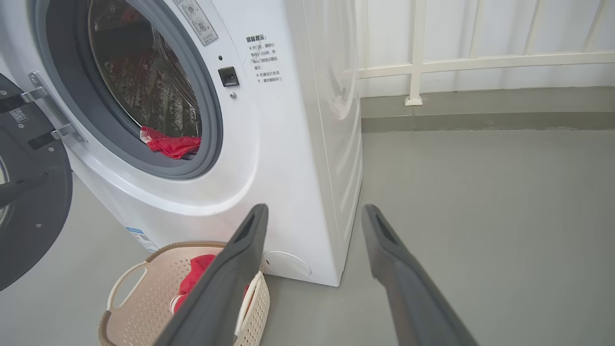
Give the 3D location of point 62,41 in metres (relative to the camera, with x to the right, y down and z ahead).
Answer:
(-0.372, -0.202, 0.337)

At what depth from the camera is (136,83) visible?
0.50 m

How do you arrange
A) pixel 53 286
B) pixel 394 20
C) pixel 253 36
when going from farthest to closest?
pixel 394 20 → pixel 53 286 → pixel 253 36

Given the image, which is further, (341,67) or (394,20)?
(394,20)

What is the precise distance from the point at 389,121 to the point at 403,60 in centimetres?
24.1

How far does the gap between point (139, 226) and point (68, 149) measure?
21.8 cm

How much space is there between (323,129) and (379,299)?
345 mm

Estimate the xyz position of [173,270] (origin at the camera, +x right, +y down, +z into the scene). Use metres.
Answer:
(-0.294, 0.217, 0.515)

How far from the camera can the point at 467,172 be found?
0.67 meters

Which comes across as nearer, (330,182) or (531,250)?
(330,182)

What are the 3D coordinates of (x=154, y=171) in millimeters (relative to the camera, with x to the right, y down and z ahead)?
(-278, -3, 429)

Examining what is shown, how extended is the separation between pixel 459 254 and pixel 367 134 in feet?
1.94

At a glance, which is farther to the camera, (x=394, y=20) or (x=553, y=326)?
(x=394, y=20)

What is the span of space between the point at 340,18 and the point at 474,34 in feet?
2.35

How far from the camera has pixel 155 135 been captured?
0.47m

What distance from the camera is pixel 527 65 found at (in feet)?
2.57

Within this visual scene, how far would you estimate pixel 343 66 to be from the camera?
1.286 feet

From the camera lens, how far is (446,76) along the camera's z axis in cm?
95.6

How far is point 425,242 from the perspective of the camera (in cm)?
52.0

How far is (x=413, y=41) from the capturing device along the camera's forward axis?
32.19 inches

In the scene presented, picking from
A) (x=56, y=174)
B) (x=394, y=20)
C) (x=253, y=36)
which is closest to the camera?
(x=253, y=36)

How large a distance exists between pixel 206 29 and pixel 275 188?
208 millimetres

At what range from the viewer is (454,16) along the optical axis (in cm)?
78.1
